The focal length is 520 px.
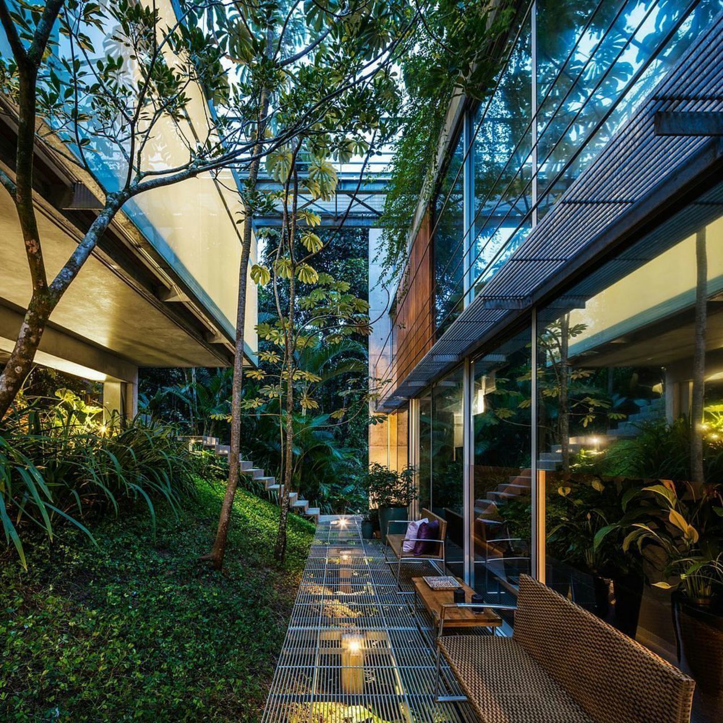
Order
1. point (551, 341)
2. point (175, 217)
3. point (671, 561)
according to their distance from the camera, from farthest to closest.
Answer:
point (175, 217) > point (551, 341) > point (671, 561)

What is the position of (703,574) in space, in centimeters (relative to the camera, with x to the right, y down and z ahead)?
(139, 87, 211)

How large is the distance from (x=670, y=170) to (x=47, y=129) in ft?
10.2

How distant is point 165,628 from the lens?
3.39m

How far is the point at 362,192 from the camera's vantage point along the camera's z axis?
10.9 m

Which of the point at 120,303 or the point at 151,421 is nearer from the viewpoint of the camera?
the point at 120,303

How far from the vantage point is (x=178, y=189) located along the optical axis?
4.91 metres

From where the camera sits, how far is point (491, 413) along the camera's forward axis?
4.86 metres

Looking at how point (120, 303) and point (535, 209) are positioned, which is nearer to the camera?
point (535, 209)

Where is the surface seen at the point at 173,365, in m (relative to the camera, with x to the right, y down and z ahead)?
(-3.48, 0.08, 9.56)

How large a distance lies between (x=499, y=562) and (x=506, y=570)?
0.72ft

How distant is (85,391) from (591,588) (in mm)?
8235

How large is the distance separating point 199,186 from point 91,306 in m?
1.75

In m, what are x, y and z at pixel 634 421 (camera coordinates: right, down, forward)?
(1.33, 0.29, 2.52)

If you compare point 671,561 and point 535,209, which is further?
point 535,209

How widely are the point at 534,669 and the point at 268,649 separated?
6.54 ft

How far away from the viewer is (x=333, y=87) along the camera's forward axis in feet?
11.3

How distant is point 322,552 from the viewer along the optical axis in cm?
785

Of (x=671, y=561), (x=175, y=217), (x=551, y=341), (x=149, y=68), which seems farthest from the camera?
(x=175, y=217)

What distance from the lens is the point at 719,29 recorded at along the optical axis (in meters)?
1.30

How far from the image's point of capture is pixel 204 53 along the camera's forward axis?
321 centimetres

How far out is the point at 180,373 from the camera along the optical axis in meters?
15.4

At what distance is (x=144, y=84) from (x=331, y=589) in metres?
5.03
